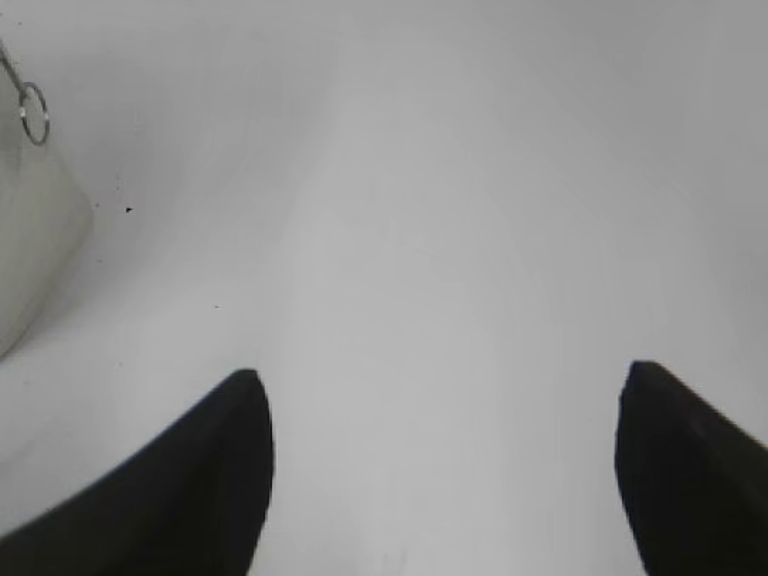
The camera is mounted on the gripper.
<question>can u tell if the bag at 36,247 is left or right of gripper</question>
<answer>left</answer>
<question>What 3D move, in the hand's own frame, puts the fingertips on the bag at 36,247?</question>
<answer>left by 0.205 m, then down by 0.060 m, then forward by 0.236 m</answer>
